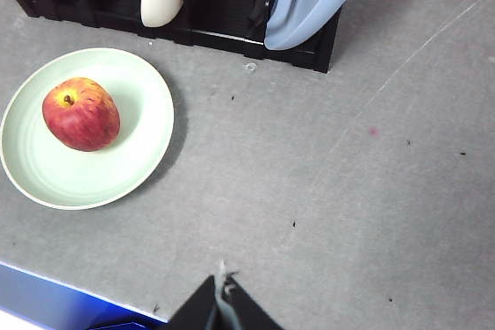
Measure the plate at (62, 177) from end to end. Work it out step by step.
Real span ~ 19.9 cm
Endpoints: (4, 170), (168, 88)
Apparent span = sqrt((168 - 4)**2 + (170 - 88)**2) = 183 px
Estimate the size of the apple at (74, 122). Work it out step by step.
Real span ~ 6.8 cm
Endpoints: (58, 139), (105, 92)
Apparent span = sqrt((105 - 58)**2 + (139 - 92)**2) = 66 px
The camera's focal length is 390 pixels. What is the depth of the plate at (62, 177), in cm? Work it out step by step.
Depth = focal length * real span / apparent span = 390 * 19.9 / 183 = 42.4 cm
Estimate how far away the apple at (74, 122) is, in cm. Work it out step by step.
Depth = focal length * real span / apparent span = 390 * 6.8 / 66 = 40.2 cm
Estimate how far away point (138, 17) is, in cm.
48.1
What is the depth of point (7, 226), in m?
0.439
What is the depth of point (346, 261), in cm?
38.8
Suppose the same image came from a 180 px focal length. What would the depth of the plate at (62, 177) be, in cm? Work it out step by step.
Depth = focal length * real span / apparent span = 180 * 19.9 / 183 = 19.6 cm
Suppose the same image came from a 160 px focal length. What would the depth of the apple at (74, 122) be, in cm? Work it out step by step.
Depth = focal length * real span / apparent span = 160 * 6.8 / 66 = 16.5 cm
